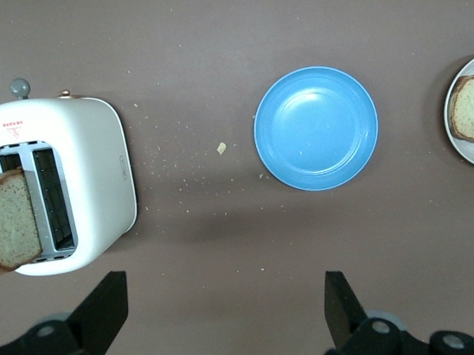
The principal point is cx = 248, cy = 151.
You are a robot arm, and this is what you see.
**Estimate the top bread slice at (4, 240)'s position minus the fingertip point, component-wise along the camera axes x right, y down, z forward, in centimetres.**
(-25.5, 3.5, 19.7)

**What translation vector, in centimetres, points from the camera to the toaster? Axes: x right, y down, z forward.**
(-21.8, -1.4, 39.8)

